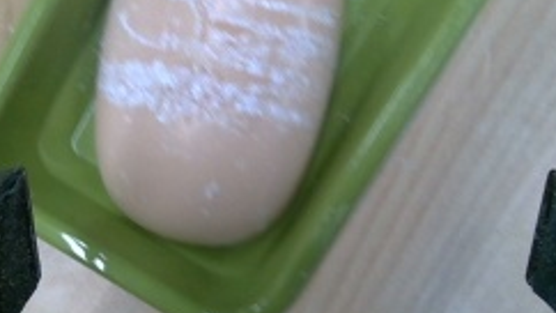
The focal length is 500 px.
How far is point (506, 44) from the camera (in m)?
0.14
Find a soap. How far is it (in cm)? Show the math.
Position in the image: (221, 63)
Edge pixels: (103, 53), (331, 82)
Span in pixels = sqrt((331 - 103)**2 + (82 - 53)**2) = 230 px
Actual span ~ 5.4 cm
Distance = focal length * actual span / span in pixels = 500 * 5.4 / 230 = 11.7 cm
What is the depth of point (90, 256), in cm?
11.1
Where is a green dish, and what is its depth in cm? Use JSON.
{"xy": [419, 74], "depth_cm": 11.4}
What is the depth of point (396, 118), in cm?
11.4
